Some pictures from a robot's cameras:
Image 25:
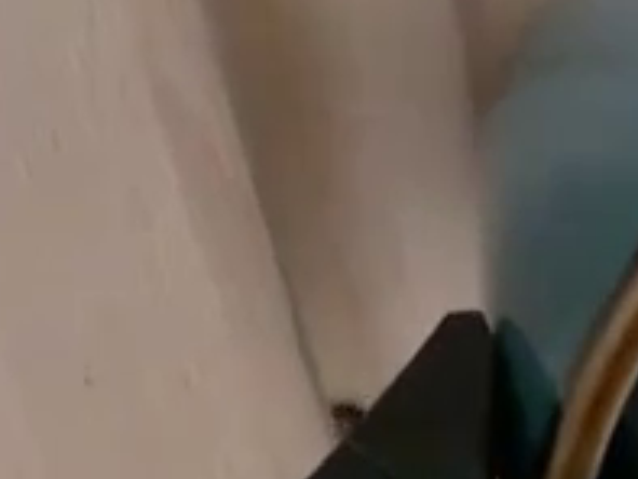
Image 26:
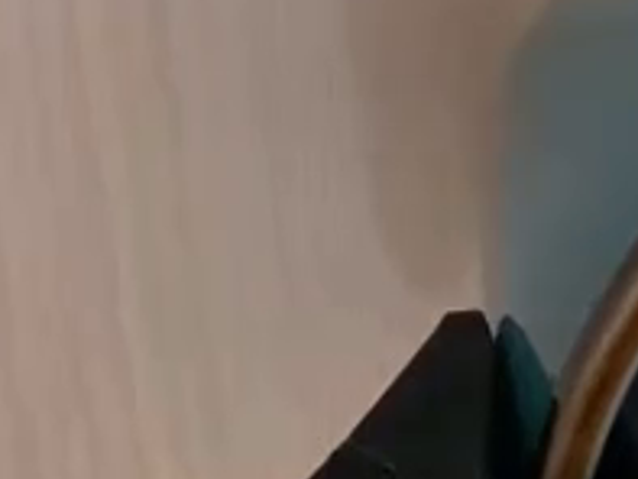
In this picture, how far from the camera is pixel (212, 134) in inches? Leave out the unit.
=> 7.9
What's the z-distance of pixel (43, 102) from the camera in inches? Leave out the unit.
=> 7.9
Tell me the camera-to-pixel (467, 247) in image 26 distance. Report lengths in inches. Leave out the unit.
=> 8.2
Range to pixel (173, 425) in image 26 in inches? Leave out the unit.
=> 8.8
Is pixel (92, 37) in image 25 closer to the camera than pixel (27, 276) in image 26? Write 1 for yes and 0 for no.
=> 1
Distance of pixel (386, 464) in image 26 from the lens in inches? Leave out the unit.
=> 2.8
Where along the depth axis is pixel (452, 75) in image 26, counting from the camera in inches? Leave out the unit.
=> 7.8
